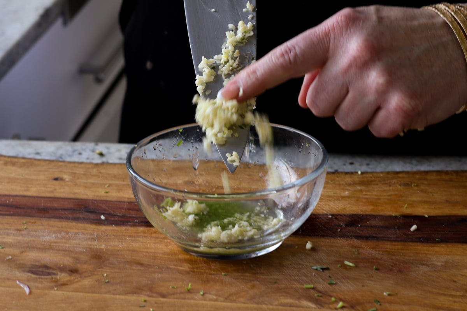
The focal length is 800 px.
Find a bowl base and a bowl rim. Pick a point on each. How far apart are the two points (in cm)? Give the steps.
Bowl base: pixel (232, 254), depth ≈ 57.0 cm
Bowl rim: pixel (227, 195), depth ≈ 53.1 cm
Difference in the image plane ≈ 4.4 cm
Depth difference = 57.0 - 53.1 = 3.9 cm
Total distance = √(difference in the image plane² + depth difference²) = √(4.4² + 3.9²) = 5.9 cm
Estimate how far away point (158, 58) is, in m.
0.816
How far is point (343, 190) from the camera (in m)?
0.669
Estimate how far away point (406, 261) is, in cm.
57.3
